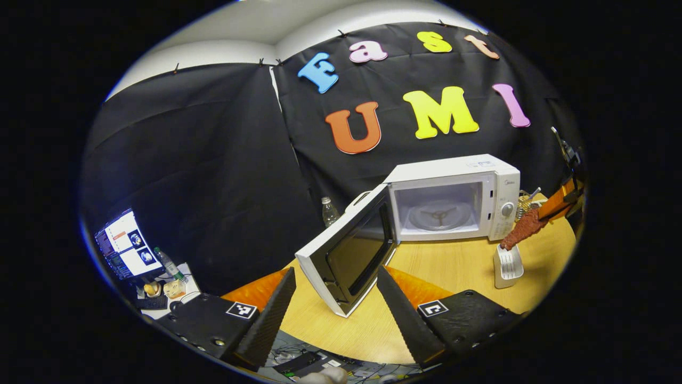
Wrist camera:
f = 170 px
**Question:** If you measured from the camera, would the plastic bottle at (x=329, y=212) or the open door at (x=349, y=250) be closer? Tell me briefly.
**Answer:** The open door is closest.

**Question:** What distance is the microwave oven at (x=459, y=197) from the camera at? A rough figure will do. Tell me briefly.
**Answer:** Looks like 523mm.

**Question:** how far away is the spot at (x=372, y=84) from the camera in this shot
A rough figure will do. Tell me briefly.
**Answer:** The spot at (x=372, y=84) sits about 708mm away.

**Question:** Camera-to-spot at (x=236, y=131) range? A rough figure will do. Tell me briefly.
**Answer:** 712mm, roughly.

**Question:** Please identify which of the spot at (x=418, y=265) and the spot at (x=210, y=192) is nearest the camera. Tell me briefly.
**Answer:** The nearer one is the spot at (x=418, y=265).

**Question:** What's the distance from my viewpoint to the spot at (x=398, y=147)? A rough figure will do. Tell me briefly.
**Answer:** It's 788mm away.

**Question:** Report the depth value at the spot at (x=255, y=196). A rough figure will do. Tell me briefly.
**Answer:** Its depth is about 813mm.

